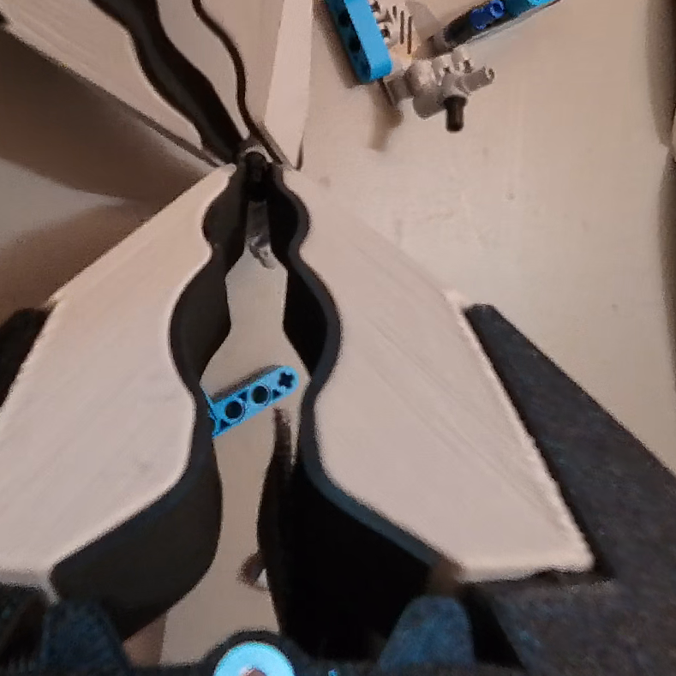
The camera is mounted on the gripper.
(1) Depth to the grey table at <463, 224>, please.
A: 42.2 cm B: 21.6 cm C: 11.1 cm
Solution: B
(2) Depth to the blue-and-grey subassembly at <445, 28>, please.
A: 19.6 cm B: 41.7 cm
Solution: A
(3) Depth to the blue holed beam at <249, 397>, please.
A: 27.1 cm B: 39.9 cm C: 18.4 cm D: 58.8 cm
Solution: C
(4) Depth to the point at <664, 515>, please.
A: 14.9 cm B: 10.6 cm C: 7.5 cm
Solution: C
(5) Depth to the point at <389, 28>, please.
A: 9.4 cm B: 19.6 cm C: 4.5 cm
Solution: B
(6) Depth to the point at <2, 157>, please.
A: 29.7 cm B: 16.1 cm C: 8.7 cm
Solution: B
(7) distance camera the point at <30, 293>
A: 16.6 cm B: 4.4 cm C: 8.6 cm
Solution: A
